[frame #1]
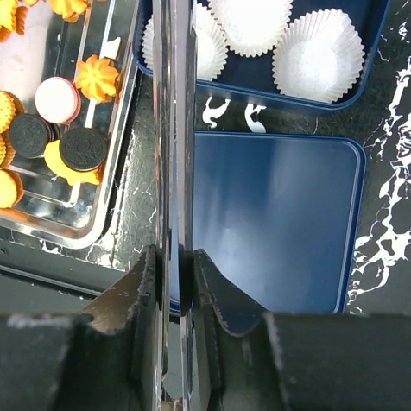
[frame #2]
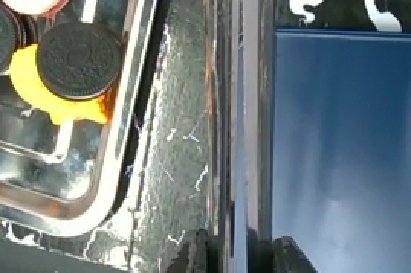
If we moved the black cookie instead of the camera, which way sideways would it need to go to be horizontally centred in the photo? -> right
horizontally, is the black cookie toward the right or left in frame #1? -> left
